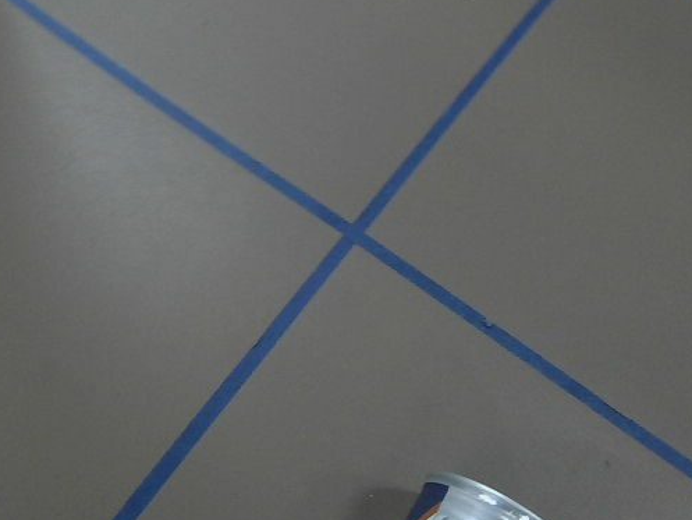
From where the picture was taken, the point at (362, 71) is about 18.9 inches away.
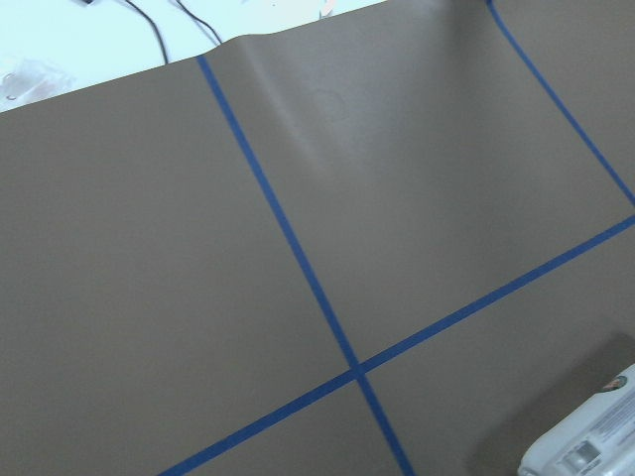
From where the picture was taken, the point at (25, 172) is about 18.3 inches away.
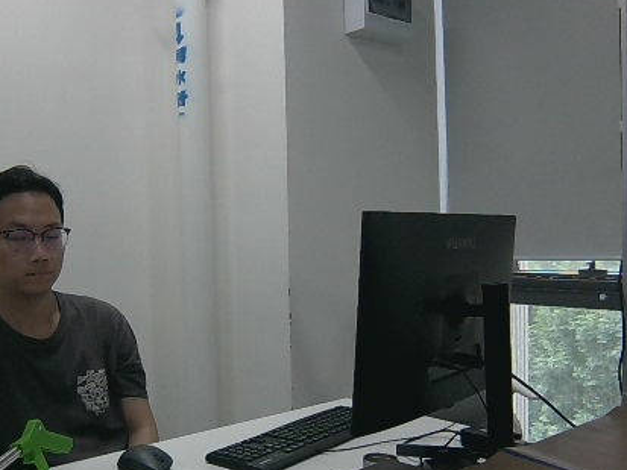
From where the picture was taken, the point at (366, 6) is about 102.4 inches away.
